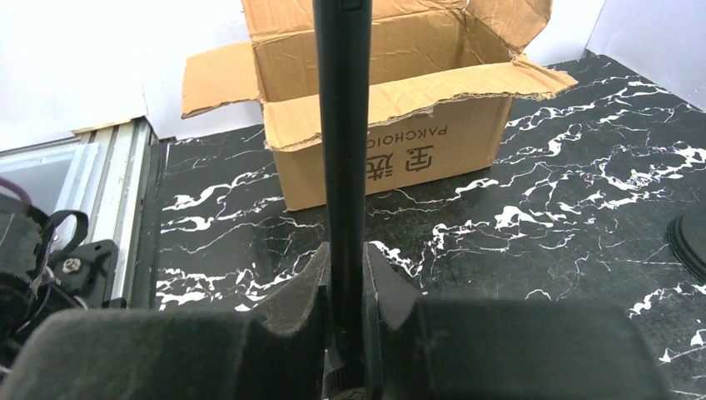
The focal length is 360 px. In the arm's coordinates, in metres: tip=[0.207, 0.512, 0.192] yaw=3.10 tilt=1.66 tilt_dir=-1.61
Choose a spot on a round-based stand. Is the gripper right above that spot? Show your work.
Round-based stand: at (687, 227)
Going straight down, the gripper lands at: (350, 387)
Gap right in the picture ~ 0.321 m
Gap up in the picture ~ 0.127 m
Picture right, in the arm's axes = (cos(yaw), sin(yaw)) = (cos(3.10), sin(3.10)) = (-0.999, 0.042)
Picture up, in the arm's axes = (-sin(yaw), cos(yaw)) = (-0.042, -0.999)
Move = gap right * picture right + gap up * picture up = 0.321 * (-0.999, 0.042) + 0.127 * (-0.042, -0.999) = (-0.326, -0.113) m
Goal = tip + move = (0.207, 0.512) + (-0.326, -0.113) = (-0.119, 0.399) m
Length of the move = sqrt((-0.326)**2 + (-0.113)**2) = 0.345 m
Lined up (within 0.02 m)? 0.345 >= 0.02, so no
